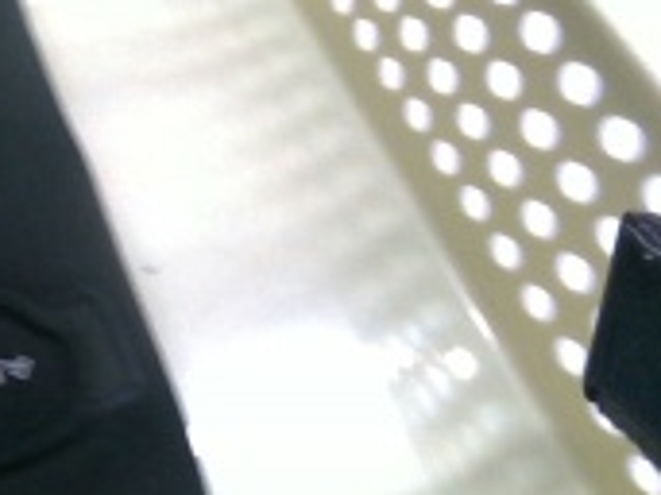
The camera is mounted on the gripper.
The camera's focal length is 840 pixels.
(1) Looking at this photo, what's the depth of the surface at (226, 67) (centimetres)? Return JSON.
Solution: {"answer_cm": 25.1}
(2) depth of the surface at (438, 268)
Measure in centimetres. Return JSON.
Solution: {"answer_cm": 23.8}
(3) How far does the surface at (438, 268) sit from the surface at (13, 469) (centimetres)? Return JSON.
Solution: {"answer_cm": 13.1}
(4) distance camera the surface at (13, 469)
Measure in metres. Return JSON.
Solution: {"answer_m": 0.146}
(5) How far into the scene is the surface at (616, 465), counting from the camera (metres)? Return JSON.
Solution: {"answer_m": 0.212}
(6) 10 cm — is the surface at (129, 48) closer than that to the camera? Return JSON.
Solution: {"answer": false}
